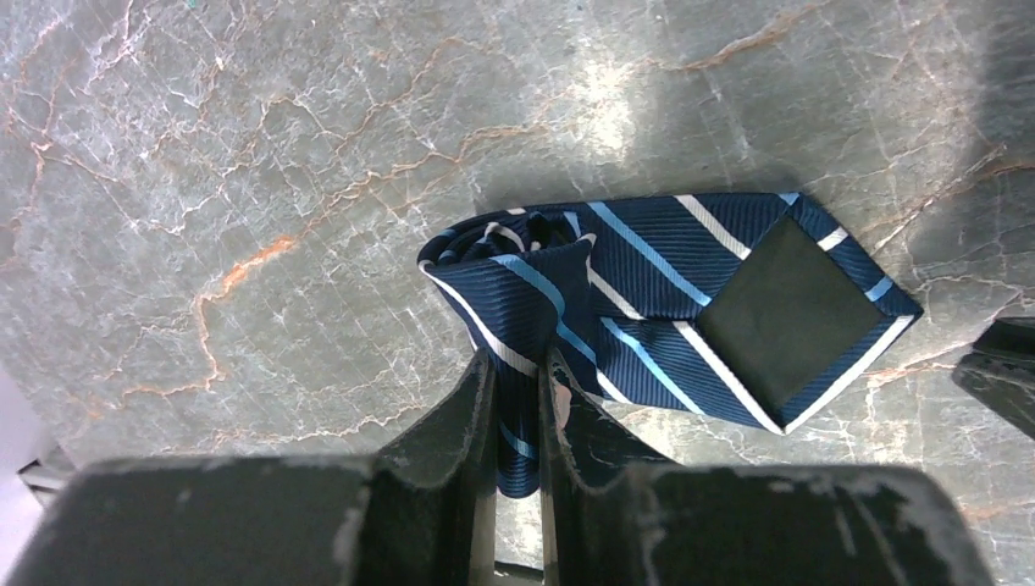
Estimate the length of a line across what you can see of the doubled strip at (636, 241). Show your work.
Actual span ≈ 4.3 cm
Opposite edges: (592, 203), (707, 304)
Span in the image = √((707 - 592)² + (304 - 203)²) = 153 px
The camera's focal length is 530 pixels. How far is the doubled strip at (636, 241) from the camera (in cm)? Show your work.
Distance from the camera = focal length × actual span / span in the image = 530 × 4.3 / 153 = 14.9 cm
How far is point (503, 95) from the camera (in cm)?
14.7
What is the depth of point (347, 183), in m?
0.18
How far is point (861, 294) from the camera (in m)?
0.13
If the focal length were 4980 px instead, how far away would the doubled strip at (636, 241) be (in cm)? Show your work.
Distance from the camera = focal length × actual span / span in the image = 4980 × 4.3 / 153 = 140.0 cm
